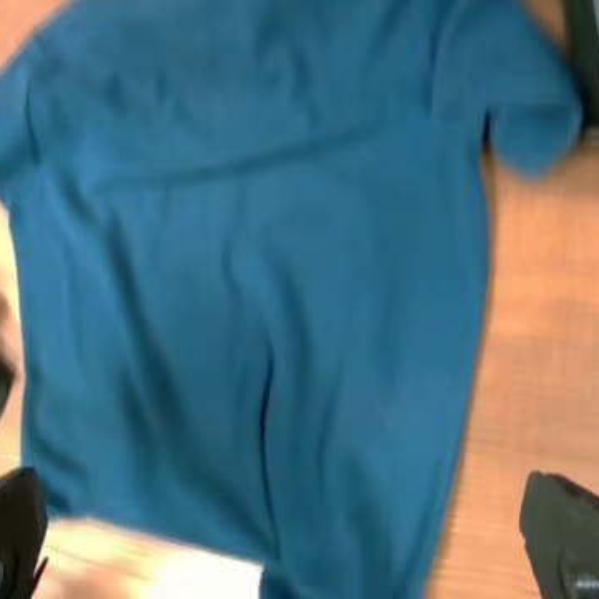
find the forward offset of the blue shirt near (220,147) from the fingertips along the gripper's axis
0.439m
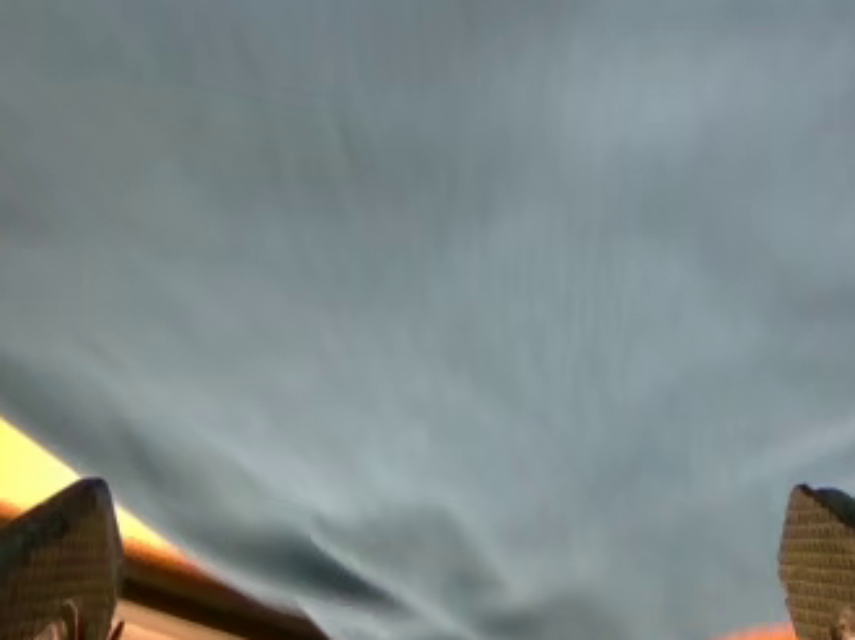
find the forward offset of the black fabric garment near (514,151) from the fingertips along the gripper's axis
0.076m
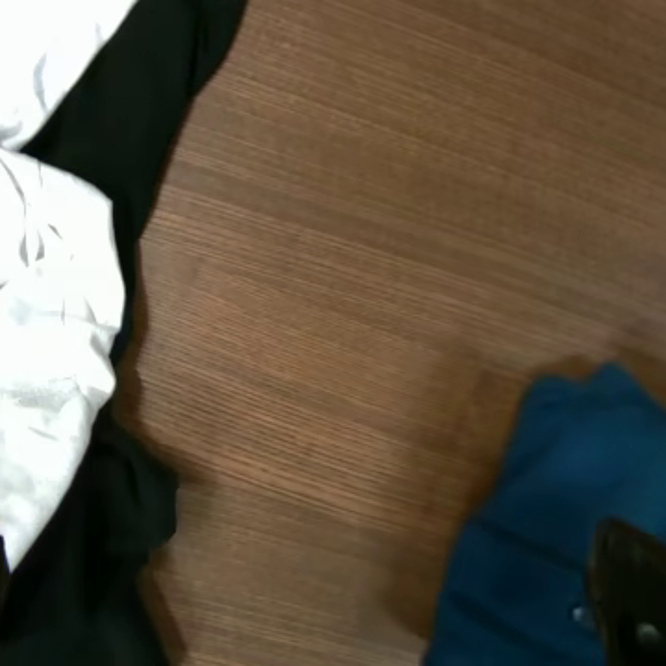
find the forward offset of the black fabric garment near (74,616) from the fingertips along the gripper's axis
0.100m
